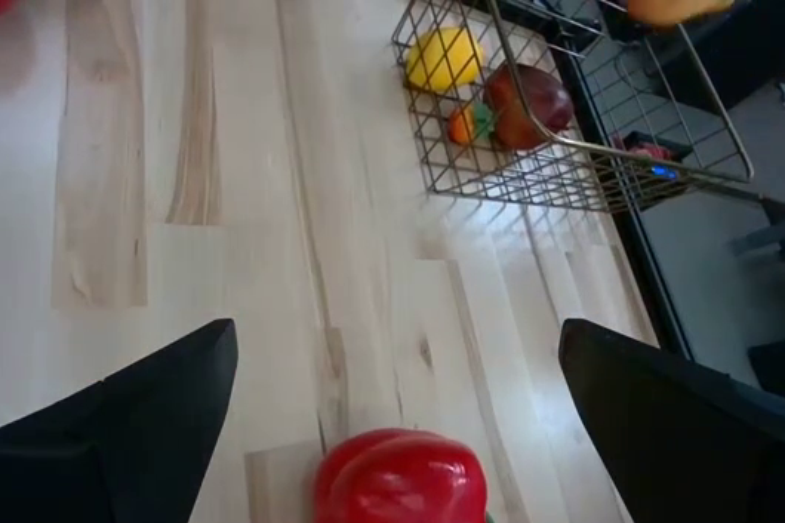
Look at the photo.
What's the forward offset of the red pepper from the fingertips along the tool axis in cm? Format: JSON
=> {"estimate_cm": 7.0}
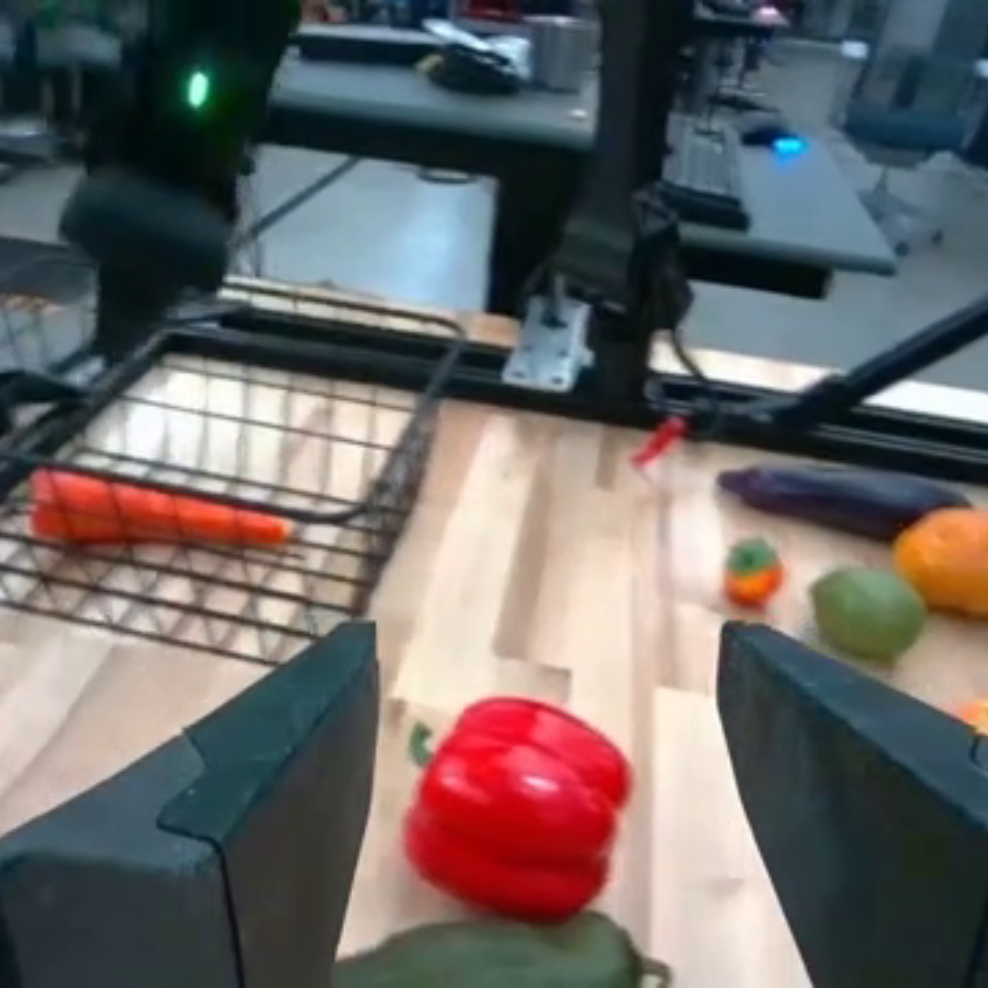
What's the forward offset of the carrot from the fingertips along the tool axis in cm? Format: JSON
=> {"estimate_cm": 38.4}
